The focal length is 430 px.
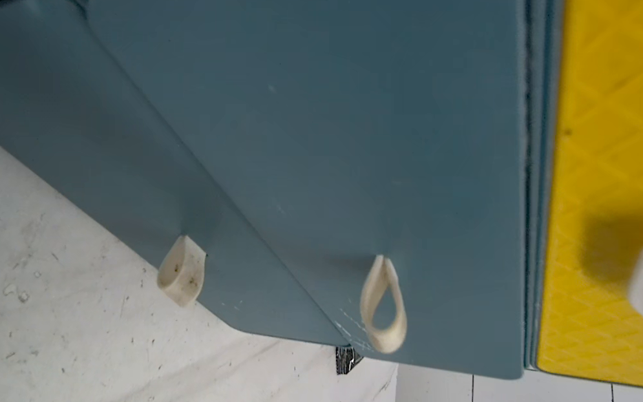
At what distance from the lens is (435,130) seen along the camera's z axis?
0.083 m

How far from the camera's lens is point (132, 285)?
18.1 centimetres

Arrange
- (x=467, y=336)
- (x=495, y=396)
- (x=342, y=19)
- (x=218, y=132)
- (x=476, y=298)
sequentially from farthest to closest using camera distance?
1. (x=495, y=396)
2. (x=467, y=336)
3. (x=476, y=298)
4. (x=218, y=132)
5. (x=342, y=19)

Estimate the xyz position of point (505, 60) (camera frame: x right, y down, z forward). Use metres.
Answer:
(0.027, -0.020, 0.069)

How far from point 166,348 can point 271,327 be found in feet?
0.173

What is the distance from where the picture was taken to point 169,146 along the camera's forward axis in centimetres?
10.7

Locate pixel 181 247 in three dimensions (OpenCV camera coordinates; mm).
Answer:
(-50, 16, 150)

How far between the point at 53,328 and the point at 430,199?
13.6cm

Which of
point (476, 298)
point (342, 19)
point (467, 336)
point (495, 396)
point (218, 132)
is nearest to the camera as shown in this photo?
point (342, 19)

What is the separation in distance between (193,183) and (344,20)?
0.069m

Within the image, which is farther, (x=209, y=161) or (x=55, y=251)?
(x=55, y=251)

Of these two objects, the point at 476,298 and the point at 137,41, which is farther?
the point at 476,298

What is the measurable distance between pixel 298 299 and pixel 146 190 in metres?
0.075

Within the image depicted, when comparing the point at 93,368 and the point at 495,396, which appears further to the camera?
the point at 495,396

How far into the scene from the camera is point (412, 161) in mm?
91

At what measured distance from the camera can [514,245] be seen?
108 mm

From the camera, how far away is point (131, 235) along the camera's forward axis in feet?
0.544

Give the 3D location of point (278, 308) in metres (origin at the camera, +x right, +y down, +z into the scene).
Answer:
(-0.020, 0.045, 0.193)

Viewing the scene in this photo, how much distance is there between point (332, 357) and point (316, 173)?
327 millimetres

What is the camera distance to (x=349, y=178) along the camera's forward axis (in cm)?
10.0

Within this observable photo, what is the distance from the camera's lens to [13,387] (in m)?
0.133

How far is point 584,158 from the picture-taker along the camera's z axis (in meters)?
0.086
